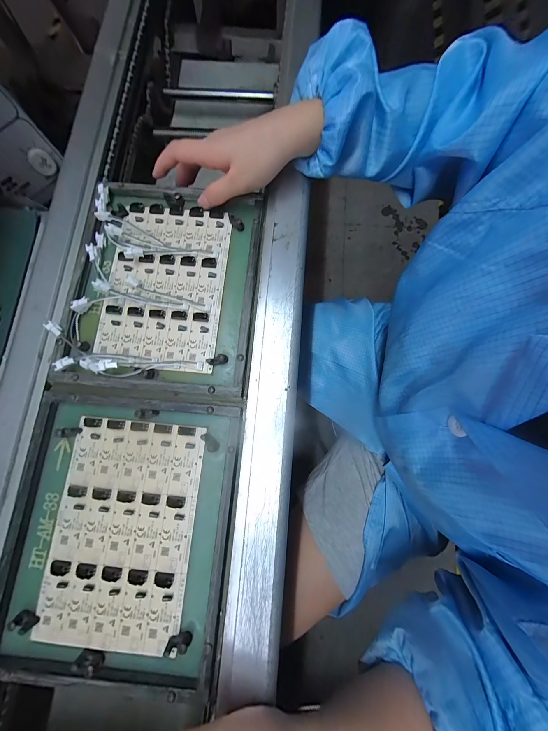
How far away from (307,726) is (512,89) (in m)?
0.524

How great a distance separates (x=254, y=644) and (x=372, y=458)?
0.294 metres

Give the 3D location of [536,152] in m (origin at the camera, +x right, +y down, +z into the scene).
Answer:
(0.184, -0.149, 0.176)

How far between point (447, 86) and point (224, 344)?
333 millimetres

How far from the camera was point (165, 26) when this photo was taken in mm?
403

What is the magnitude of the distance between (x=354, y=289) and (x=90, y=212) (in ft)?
3.359

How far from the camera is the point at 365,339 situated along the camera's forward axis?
443 mm

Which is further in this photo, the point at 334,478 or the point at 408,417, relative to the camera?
the point at 334,478

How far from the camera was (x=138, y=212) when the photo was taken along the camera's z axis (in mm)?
299

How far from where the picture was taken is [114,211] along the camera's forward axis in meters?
0.294

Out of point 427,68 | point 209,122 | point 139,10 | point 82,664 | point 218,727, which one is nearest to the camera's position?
point 218,727

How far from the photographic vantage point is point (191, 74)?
0.472 meters

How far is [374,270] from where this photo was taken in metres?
1.099

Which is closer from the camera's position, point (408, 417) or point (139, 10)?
point (408, 417)

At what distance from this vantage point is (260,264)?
11.30 inches

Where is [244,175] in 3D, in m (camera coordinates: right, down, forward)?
(-0.031, -0.201, 0.267)

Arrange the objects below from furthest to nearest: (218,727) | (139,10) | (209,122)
(209,122)
(139,10)
(218,727)

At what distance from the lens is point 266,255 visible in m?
0.282

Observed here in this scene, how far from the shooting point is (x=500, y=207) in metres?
0.208

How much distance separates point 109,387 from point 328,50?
1.241 feet

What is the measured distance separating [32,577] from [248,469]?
21.8 cm

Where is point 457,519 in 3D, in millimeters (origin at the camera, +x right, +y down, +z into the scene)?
(167, 140, 229)

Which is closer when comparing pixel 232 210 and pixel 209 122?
pixel 232 210
